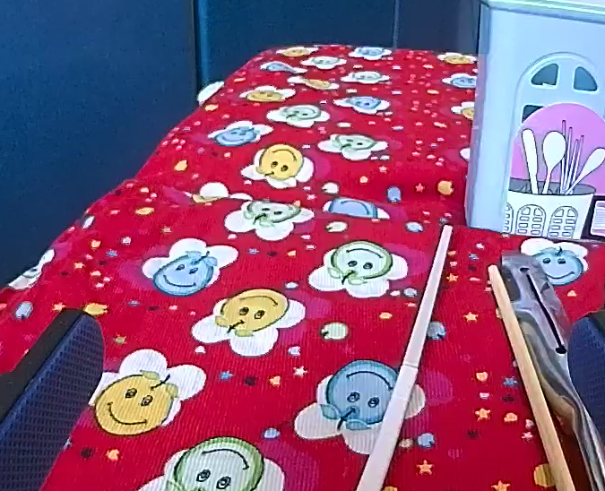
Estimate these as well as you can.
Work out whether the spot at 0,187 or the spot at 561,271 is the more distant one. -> The spot at 0,187 is deeper.
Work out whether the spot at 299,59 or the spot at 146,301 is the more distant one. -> The spot at 299,59 is deeper.
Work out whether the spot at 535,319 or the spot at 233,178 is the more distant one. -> The spot at 233,178 is deeper.
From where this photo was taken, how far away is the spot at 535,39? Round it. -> Roughly 0.21 m from the viewpoint.
